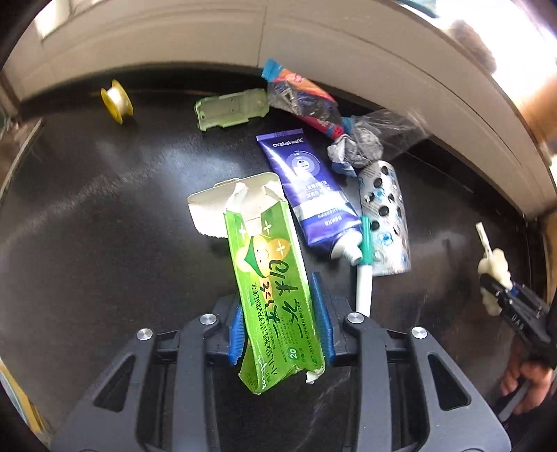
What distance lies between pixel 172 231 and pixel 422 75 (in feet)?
0.995

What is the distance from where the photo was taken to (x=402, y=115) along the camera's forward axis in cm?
16.9

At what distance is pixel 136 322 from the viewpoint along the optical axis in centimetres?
12.4

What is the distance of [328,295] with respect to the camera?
0.094 m

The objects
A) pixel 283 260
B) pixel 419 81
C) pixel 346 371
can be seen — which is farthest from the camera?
pixel 419 81

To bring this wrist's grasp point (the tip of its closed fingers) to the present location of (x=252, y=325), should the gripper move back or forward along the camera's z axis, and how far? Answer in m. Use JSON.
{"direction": "back", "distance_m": 0.041}

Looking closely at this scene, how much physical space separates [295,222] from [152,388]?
15.1cm

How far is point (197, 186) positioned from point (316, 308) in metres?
0.137

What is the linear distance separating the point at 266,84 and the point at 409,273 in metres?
0.261

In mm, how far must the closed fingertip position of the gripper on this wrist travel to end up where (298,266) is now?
34

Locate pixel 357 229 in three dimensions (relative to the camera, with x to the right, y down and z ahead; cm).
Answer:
(6.1, 0.3, 15.8)

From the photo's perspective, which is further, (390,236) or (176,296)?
(390,236)

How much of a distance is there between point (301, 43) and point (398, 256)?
0.239m

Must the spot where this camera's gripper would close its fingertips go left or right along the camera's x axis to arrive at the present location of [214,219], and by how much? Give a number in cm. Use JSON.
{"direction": "left", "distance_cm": 4.3}

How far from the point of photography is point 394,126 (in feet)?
0.594

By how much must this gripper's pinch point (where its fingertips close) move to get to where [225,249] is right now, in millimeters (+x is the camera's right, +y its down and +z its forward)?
(-40, -17, 26)

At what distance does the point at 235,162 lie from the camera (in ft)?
0.604

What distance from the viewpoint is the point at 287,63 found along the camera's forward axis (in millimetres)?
197

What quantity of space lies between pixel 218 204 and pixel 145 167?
0.100 metres

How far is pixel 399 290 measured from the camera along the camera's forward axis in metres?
0.169

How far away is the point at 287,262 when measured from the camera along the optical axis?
105mm

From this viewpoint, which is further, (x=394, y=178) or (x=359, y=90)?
(x=359, y=90)

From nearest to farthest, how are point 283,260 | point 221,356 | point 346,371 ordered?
point 221,356, point 283,260, point 346,371

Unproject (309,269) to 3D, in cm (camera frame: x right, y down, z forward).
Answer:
(2.3, 3.4, 16.2)

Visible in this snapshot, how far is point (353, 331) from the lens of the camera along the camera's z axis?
71 millimetres

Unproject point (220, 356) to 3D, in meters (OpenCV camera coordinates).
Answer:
(-0.021, 0.046, 0.063)
